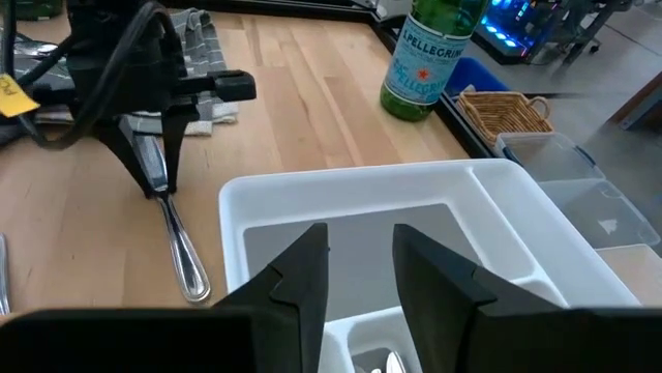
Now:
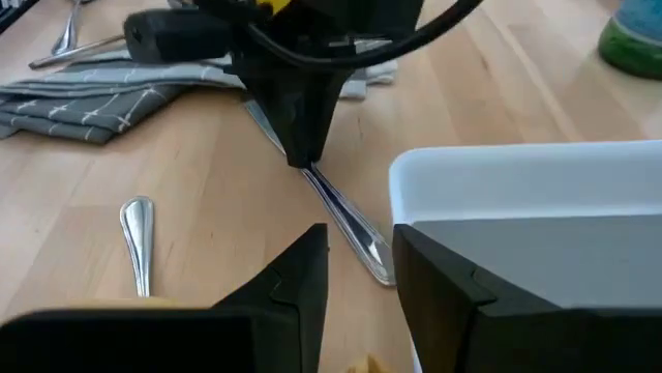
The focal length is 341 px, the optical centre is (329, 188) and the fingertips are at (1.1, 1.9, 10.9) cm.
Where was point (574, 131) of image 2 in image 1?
[360, 158]
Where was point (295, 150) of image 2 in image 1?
[147, 180]
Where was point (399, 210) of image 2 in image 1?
[228, 224]
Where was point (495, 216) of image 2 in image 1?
[303, 219]
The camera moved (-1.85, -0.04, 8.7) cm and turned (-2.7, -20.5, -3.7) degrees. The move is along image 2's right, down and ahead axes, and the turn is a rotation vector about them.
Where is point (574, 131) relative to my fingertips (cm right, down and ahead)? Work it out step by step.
In image 1: (360, 158)
Lens distortion: small
Corrected for the turn = (360, 158) rotated by (2.7, 20.5, 3.7) degrees = (496, 144)
Shift in x = 496 − 574 = -78 px
Pixels from centre = 496 − 329 = 167 px
Depth = (focal length × move right − pixels from centre × move ahead) / shift = (341 × (-1.85) − 167 × 8.7) / (-78) = (-630.85 − 1452.9) / (-78) = -2083.75 / (-78) = 26.7 cm
Right of the camera ≈ 19.5 cm
Down from the camera ≈ -4.6 cm
From the fingertips = (right, down, depth) − fingertips = (19.5, -4.6, 26.7) − (1.1, 1.9, 10.9) = (18.4, -6.5, 15.8) cm
Between the fingers? no
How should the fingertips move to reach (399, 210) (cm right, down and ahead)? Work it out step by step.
In image 1: (228, 224)
Lens distortion: small
Corrected for the turn = (228, 224) rotated by (2.7, 20.5, 3.7) degrees = (351, 204)
Shift in x = 351 − 399 = -48 px
Pixels from centre = 351 − 329 = 22 px
Depth = (focal length × move right − pixels from centre × move ahead) / shift = (341 × (-1.85) − 22 × 8.7) / (-48) = (-630.85 − 191.4) / (-48) = -822.25 / (-48) = 17.1 cm
Right of the camera = (x − centre x) × depth / focal length = (399 − 329) × 17.1 / 341 = 3.5 cm
Down from the camera = (y − centre y) × depth / focal length = (210 − 188) × 17.1 / 341 = 1.1 cm
From the fingertips = (right, down, depth) − fingertips = (3.5, 1.1, 17.1) − (1.1, 1.9, 10.9) = (2.4, -0.8, 6.2) cm
Between the fingers? no
